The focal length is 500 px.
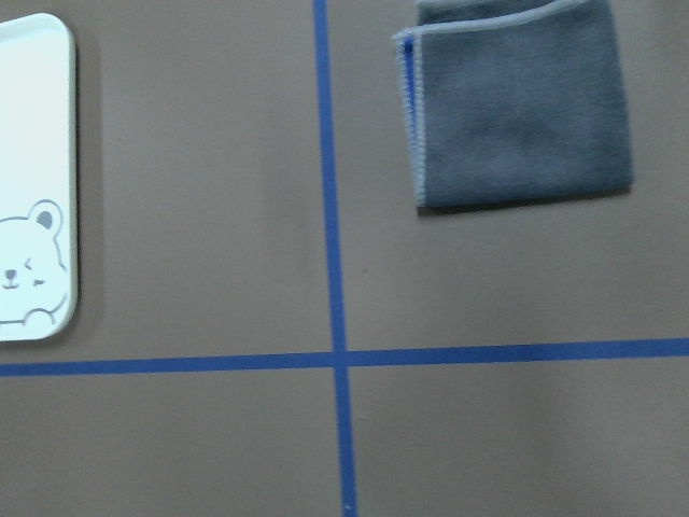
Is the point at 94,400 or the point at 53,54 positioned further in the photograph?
the point at 53,54

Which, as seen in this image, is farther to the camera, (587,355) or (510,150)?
(510,150)

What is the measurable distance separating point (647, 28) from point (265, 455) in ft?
1.204

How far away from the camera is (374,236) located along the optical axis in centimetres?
33.9

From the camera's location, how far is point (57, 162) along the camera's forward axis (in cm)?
44.3

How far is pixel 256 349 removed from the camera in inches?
14.20

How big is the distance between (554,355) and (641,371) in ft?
0.148

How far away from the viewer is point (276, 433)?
0.350 meters

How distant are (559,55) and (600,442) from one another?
231 mm

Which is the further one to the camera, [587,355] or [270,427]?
[270,427]

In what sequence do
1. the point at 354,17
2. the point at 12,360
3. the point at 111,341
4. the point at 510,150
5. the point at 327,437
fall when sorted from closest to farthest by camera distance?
the point at 510,150 → the point at 327,437 → the point at 354,17 → the point at 111,341 → the point at 12,360

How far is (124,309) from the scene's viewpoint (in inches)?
15.88

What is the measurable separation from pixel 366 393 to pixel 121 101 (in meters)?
0.319

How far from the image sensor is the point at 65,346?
421mm

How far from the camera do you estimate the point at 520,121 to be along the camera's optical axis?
311 millimetres

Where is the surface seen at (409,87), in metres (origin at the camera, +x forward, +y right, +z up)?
(0.337, 0.043, 0.115)

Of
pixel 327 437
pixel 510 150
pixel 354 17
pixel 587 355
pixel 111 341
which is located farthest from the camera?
pixel 111 341

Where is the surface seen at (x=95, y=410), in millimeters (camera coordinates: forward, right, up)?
(405, -204, -125)

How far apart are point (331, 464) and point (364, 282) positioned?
12.4 cm

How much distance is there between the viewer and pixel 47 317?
42.8 cm

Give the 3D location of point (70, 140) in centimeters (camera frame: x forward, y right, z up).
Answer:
(43.7, -24.2, 10.2)

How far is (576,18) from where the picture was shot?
30.5cm

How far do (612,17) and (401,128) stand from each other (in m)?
0.141
